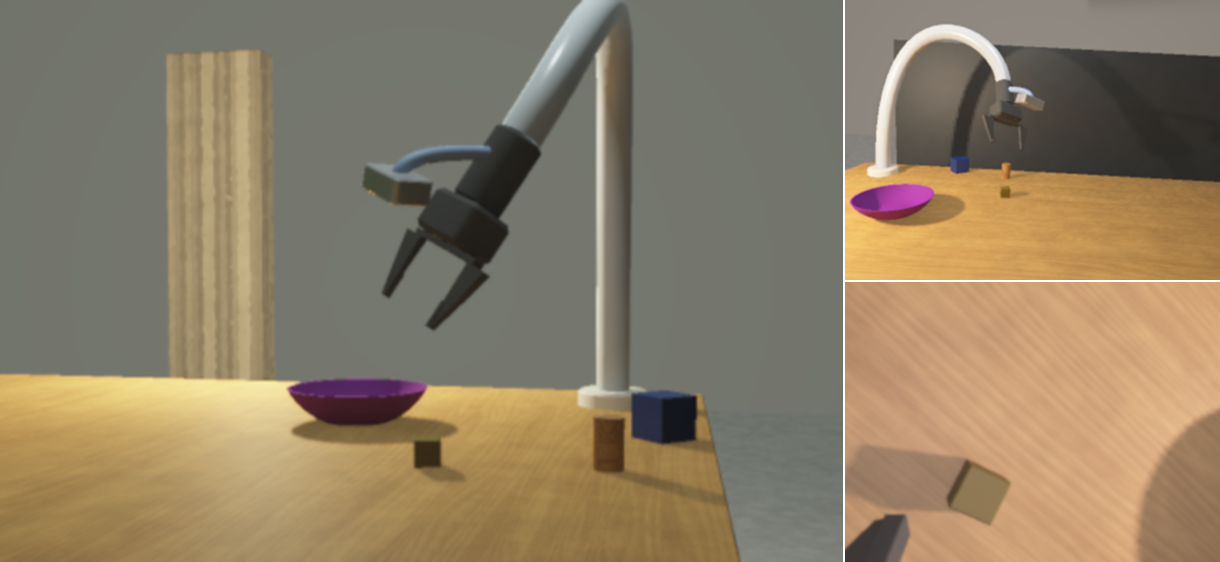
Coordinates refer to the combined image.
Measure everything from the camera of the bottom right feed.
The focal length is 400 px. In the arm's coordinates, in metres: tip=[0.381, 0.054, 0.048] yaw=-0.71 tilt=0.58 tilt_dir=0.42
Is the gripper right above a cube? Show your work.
Cube: at (977, 491)
Spot straight below the gripper: (990, 457)
Offset right in the image: about -0.011 m
Offset up in the image: about -0.015 m
Image right, in the arm's axes = (cos(yaw), sin(yaw)) = (cos(-0.71), sin(-0.71)) = (0.758, -0.652)
Image up, in the arm's axes = (-sin(yaw), cos(yaw)) = (0.652, 0.758)
Move = offset right * image right + offset up * image up = -0.011 * (0.758, -0.652) + (-0.015) * (0.652, 0.758) = (-0.018, -0.004) m
New position = tip + move = (0.381, 0.054) + (-0.018, -0.004) = (0.363, 0.050) m
Distance to move = sqrt((-0.018)^2 + (-0.004)^2) = 0.018 m
Lined up (within 0.02 m)? 0.018 < 0.02, so yes
